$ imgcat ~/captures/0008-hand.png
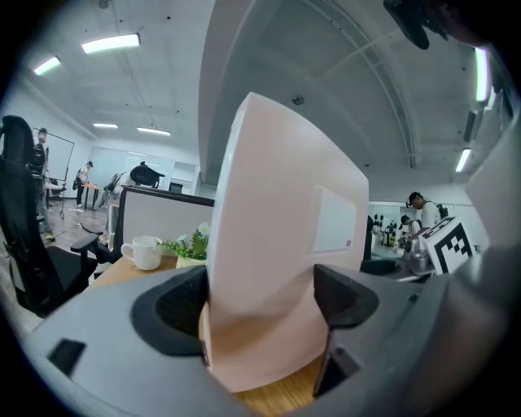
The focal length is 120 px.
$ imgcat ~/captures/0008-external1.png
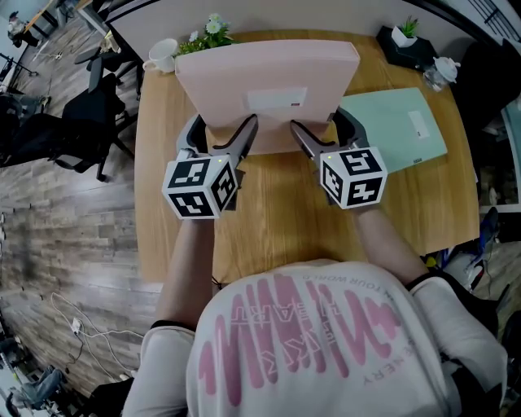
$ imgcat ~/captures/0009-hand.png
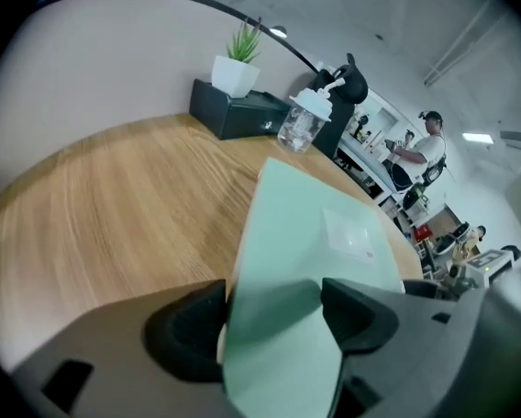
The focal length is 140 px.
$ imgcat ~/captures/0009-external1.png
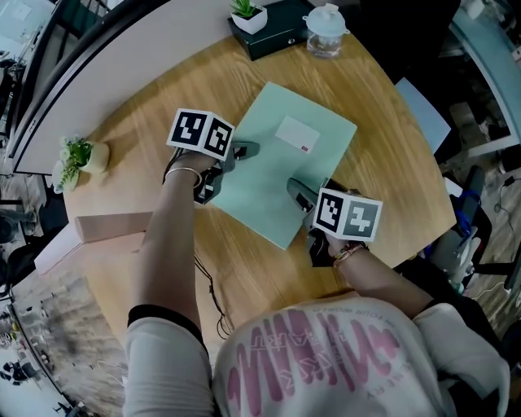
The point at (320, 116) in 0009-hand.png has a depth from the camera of 26 centimeters.
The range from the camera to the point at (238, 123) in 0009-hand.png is 24 centimeters.
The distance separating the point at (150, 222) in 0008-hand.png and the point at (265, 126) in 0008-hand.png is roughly 54 centimeters.
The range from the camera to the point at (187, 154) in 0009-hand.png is 19 centimeters.
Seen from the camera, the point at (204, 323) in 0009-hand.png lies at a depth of 5 centimeters.
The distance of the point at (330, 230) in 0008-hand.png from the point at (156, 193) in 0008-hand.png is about 56 centimeters.
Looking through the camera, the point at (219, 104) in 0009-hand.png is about 21 centimeters away.
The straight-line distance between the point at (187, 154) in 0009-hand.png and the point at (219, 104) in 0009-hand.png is 11 centimeters.
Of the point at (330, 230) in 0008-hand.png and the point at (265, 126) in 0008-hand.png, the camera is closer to the point at (265, 126) in 0008-hand.png.
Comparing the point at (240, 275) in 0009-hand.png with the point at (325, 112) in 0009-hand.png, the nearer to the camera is the point at (240, 275) in 0009-hand.png.
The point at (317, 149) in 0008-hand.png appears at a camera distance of 10 centimeters.
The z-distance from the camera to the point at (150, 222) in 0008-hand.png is 38 centimeters.
